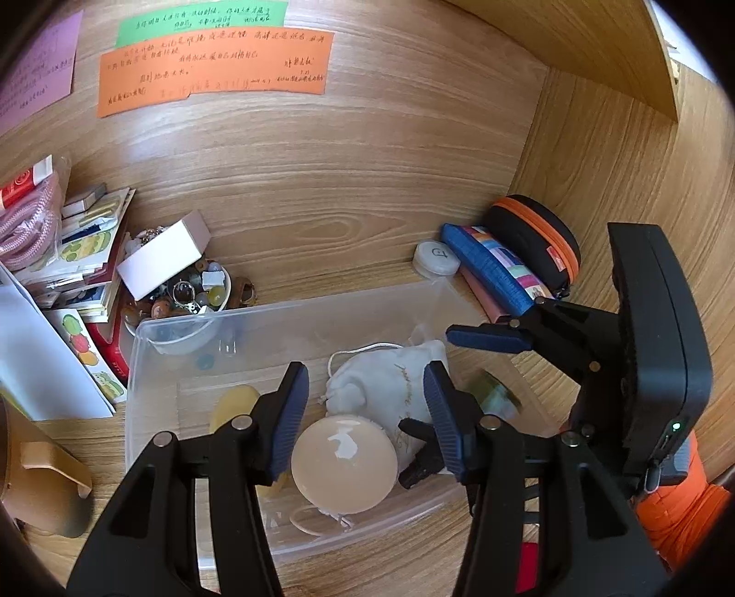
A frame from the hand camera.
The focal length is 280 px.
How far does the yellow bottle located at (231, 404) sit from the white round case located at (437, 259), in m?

0.318

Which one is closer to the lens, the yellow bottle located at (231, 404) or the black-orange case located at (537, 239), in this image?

yellow bottle

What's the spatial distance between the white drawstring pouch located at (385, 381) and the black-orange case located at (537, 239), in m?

0.264

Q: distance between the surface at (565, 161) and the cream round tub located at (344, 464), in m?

0.429

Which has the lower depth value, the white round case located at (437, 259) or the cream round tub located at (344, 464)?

cream round tub

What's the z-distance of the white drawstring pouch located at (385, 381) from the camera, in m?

0.191

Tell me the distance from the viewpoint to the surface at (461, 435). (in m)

0.071

